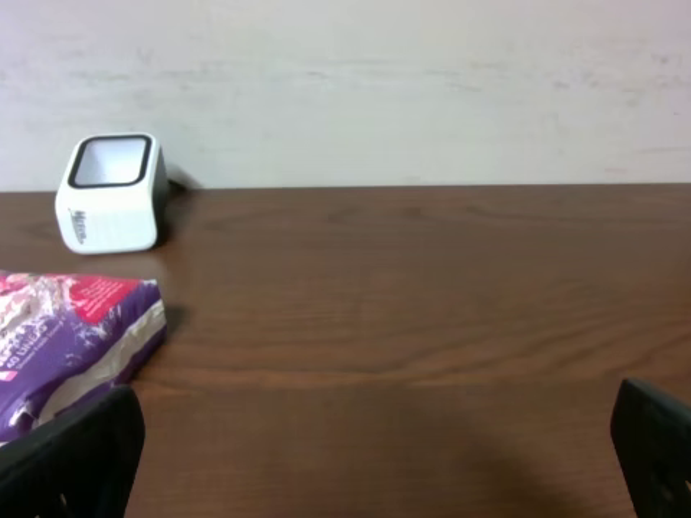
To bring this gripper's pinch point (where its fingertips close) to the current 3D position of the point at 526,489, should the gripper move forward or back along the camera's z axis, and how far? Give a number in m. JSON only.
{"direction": "forward", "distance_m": 0.152}

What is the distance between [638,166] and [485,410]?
47.1 cm

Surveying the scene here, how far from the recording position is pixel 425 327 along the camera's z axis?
1.190ft

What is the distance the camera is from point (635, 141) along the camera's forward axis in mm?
572

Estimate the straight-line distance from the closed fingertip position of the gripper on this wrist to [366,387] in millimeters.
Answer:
224

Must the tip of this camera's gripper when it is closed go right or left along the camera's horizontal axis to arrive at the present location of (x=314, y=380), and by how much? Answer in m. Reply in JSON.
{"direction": "left", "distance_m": 0.026}

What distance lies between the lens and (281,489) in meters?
0.253

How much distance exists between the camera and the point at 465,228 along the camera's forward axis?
50.2 cm

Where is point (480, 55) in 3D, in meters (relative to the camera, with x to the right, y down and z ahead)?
(0.154, -0.232, 0.522)

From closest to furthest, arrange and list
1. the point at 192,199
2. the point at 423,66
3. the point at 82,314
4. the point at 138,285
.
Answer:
the point at 82,314 → the point at 138,285 → the point at 423,66 → the point at 192,199

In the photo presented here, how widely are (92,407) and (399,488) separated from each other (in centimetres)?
20.6

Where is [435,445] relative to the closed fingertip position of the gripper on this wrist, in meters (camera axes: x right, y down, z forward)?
(0.048, 0.075, 0.178)

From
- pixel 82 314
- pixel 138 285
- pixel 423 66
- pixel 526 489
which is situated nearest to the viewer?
pixel 526 489

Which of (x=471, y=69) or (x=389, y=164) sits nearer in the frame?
(x=471, y=69)

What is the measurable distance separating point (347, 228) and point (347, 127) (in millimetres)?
138

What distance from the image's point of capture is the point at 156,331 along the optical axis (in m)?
0.344

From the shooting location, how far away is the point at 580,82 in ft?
1.759

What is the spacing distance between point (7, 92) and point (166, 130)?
0.175 metres

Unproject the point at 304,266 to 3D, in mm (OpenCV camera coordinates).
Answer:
(-38, 7, 444)

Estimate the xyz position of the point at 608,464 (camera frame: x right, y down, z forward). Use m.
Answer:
(0.150, 0.117, 0.257)

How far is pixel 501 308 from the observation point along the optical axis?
38.1 centimetres

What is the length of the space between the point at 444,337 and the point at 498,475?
0.115 metres

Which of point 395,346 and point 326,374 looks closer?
point 326,374

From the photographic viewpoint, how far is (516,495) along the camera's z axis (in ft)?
0.802

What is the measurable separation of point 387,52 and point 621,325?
371 millimetres

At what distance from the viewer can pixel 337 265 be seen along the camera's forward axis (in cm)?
44.2

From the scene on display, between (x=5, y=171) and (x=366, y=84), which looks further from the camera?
(x=5, y=171)
